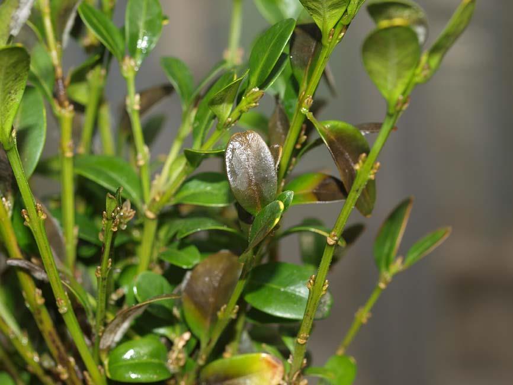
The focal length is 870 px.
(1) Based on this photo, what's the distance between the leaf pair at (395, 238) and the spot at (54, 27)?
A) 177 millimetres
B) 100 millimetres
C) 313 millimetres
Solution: B
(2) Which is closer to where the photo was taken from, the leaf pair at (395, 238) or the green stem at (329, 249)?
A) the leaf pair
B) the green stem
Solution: B
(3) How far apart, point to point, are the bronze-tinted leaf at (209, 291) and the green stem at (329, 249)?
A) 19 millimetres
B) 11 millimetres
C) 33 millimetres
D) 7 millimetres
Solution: C
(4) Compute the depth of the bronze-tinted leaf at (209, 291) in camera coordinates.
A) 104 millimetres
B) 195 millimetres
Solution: B
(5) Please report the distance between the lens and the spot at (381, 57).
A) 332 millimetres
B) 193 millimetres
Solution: B
